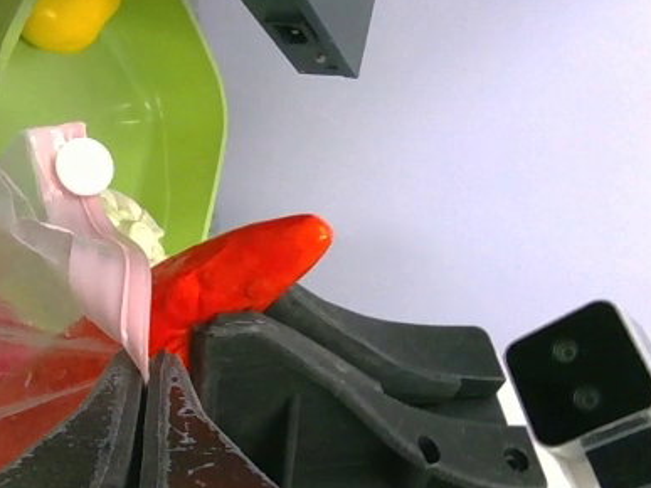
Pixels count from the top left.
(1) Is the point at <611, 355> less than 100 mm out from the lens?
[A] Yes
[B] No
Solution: [B] No
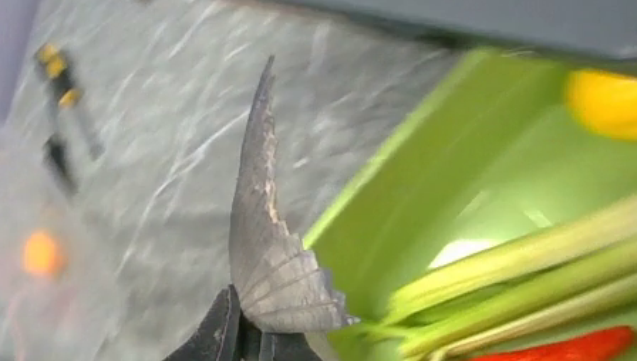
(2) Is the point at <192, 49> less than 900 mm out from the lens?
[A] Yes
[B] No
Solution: [A] Yes
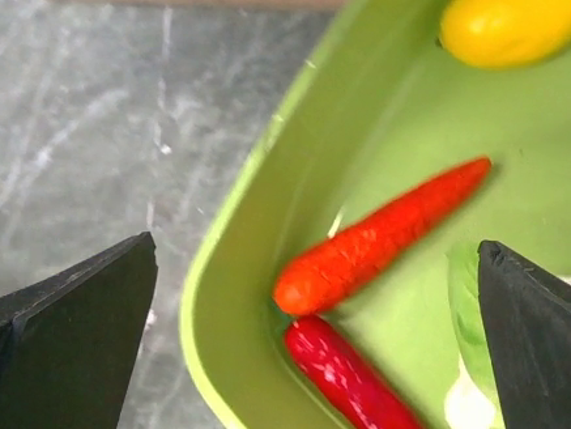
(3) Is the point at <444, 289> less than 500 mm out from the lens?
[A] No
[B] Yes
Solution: [B] Yes
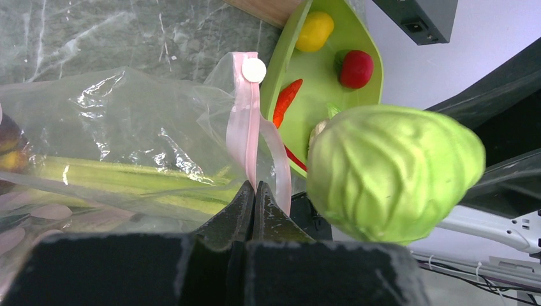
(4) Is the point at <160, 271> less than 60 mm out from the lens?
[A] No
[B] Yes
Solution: [B] Yes
